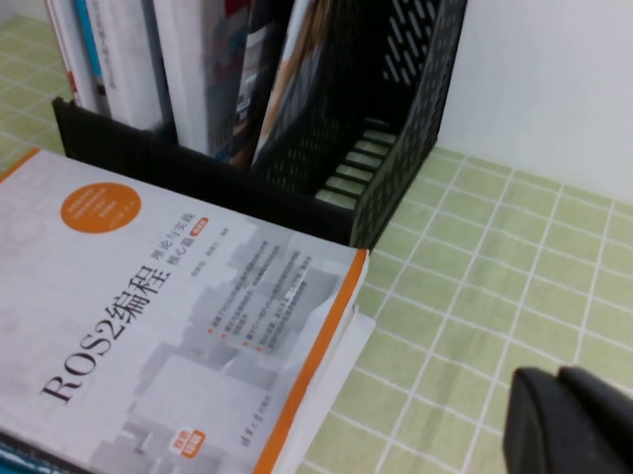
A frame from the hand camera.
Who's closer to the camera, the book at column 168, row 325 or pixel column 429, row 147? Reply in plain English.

The book at column 168, row 325.

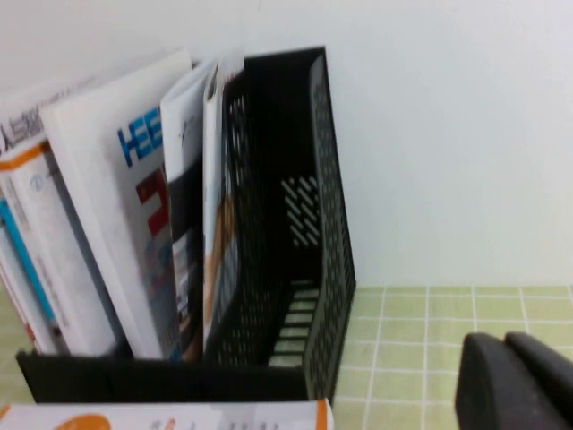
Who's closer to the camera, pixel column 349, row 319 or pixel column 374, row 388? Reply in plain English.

Pixel column 374, row 388.

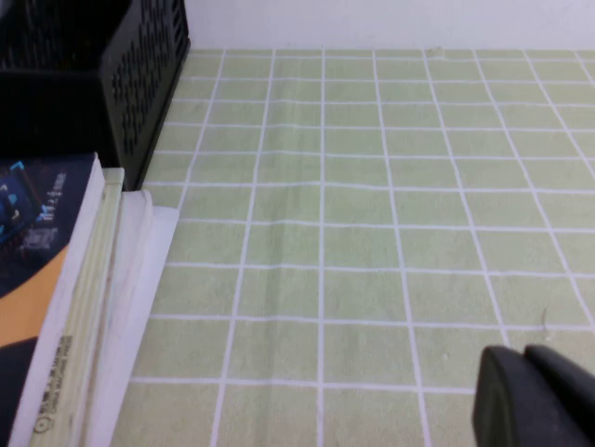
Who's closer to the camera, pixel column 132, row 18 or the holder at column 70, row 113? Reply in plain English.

The holder at column 70, row 113.

